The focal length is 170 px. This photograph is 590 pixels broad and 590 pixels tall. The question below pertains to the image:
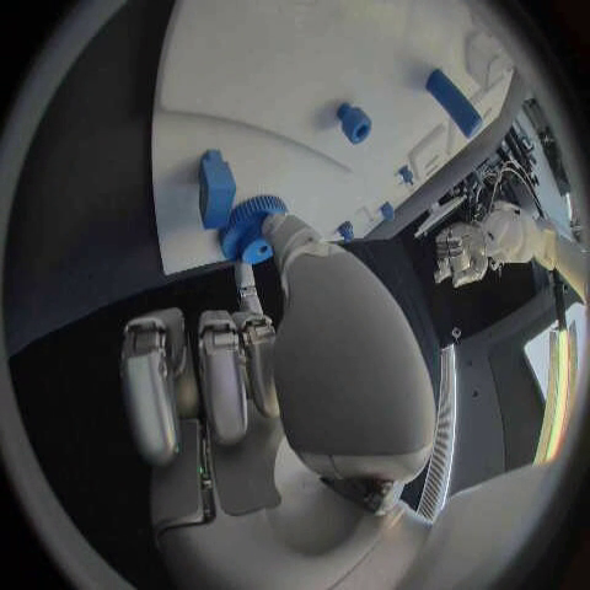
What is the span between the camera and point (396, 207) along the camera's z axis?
0.28m

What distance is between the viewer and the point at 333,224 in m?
0.22

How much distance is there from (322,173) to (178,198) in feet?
0.33

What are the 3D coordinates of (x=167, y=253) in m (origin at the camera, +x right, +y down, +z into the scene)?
(-0.092, -0.025, 0.102)

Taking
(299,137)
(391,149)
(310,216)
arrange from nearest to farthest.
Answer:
1. (299,137)
2. (391,149)
3. (310,216)

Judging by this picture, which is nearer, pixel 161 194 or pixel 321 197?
pixel 161 194

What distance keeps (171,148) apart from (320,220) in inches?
6.47

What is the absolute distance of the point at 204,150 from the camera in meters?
0.06

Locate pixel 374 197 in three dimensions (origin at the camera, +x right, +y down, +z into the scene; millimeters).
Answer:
(117, -109, 197)

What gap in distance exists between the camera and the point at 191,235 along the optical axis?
0.10 metres

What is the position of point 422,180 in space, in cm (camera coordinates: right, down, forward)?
(22.5, -15.7, 20.2)

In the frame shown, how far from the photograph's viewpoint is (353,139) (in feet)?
0.21

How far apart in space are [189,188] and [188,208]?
0.01 metres

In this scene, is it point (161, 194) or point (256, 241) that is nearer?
point (161, 194)

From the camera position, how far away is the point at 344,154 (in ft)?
0.33

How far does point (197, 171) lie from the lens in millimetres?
68

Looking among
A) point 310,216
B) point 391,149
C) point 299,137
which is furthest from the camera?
point 310,216

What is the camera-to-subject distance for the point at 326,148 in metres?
0.09

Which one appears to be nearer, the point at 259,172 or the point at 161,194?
the point at 161,194

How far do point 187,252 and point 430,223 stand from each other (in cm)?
174.8

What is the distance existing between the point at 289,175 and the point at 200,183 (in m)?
0.06

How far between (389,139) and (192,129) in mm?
141

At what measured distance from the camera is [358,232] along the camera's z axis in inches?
12.34
